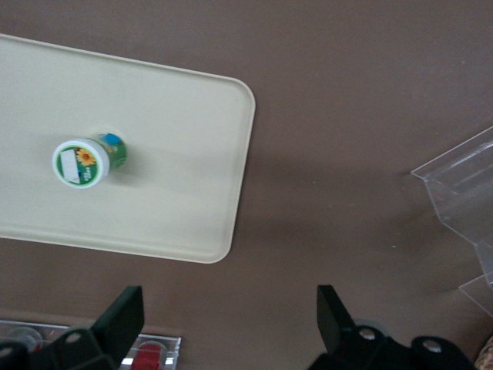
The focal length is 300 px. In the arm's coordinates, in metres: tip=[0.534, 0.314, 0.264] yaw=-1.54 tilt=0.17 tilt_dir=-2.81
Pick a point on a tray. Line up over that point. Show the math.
Tray: pixel (168, 204)
Spot straight below the gripper: (233, 168)
Gap right in the picture ≈ -0.095 m
Gap up in the picture ≈ -0.049 m
Picture right, in the arm's axes = (cos(yaw), sin(yaw)) = (cos(-1.54), sin(-1.54)) = (0.031, -1.000)
Picture up, in the arm's axes = (-sin(yaw), cos(yaw)) = (1.000, 0.031)
Move = gap right × picture right + gap up × picture up = -0.095 × (0.031, -1.000) + (-0.049) × (1.000, 0.031) = (-0.052, 0.093) m
Target = tip + move = (0.534, 0.314) + (-0.052, 0.093) = (0.482, 0.407) m
Length of the move = √((-0.052)² + 0.093²) = 0.107 m
Lined up to begin with (within 0.02 m)? 0.107 ≥ 0.02, so no
